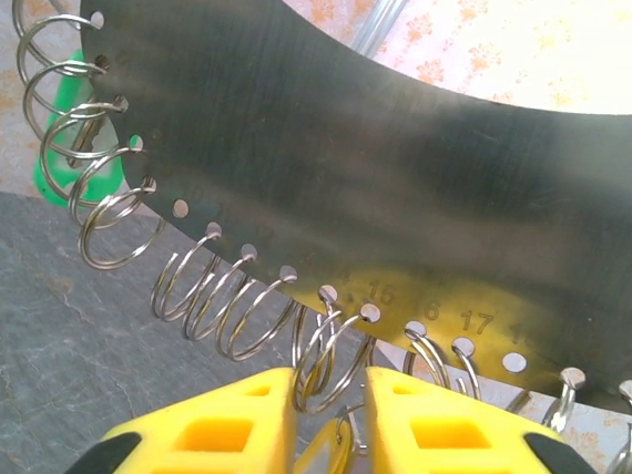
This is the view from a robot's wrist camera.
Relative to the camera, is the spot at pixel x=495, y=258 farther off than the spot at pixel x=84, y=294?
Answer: Nope.
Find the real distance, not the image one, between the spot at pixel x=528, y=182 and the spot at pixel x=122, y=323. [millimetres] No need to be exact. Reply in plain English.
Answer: Roughly 443 millimeters in a straight line.
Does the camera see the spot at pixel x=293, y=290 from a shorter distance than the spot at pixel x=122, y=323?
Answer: Yep.
